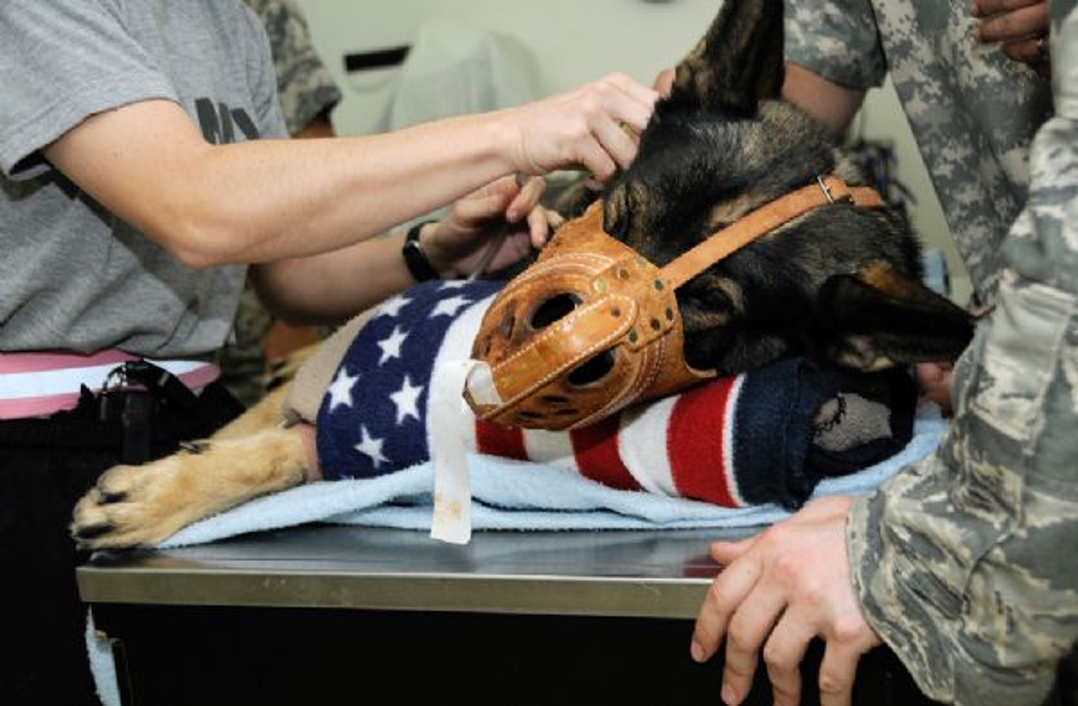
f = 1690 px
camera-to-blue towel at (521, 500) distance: 4.1 ft
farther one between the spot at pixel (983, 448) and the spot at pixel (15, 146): the spot at pixel (15, 146)
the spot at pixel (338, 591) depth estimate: 3.8 ft
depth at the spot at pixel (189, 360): 5.2 ft
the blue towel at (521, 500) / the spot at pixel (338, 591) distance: 0.6 ft
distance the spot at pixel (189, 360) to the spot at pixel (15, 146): 1.1 ft
